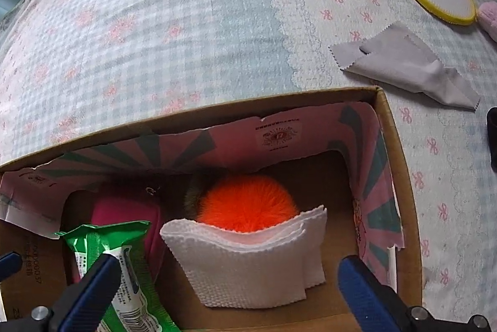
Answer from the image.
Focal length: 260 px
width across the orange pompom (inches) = 1.5
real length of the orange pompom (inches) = 2.5
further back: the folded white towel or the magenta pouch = magenta pouch
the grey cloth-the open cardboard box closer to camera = open cardboard box
